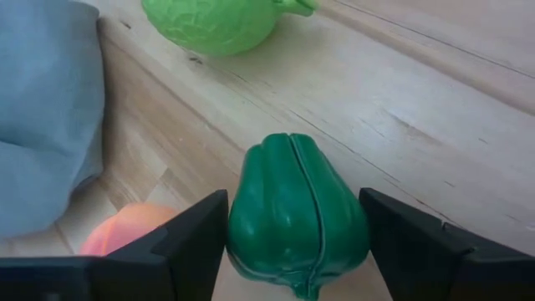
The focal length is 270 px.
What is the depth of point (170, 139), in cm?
15.8
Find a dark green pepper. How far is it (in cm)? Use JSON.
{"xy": [298, 212], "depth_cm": 7.9}
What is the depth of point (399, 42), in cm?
11.6
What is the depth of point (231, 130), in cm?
14.2
